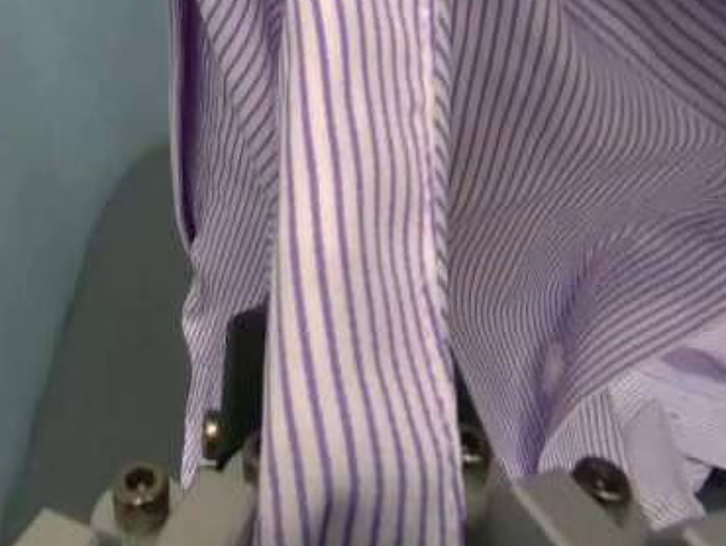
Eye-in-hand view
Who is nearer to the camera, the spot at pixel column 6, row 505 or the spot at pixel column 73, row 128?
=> the spot at pixel column 6, row 505
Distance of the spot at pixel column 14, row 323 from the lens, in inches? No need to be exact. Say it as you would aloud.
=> twenty-two inches
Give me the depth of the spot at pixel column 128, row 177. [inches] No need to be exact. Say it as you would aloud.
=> twenty-eight inches
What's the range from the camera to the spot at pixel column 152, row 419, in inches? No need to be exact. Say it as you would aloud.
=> twenty-one inches
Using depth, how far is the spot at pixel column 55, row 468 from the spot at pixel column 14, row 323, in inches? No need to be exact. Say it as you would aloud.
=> four inches
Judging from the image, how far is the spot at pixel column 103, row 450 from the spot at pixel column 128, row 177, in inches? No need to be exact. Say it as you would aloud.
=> eleven inches
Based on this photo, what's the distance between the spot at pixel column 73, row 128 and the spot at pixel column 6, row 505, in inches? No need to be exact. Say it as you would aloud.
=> eleven inches
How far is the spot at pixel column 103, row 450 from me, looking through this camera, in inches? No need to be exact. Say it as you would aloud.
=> twenty-one inches
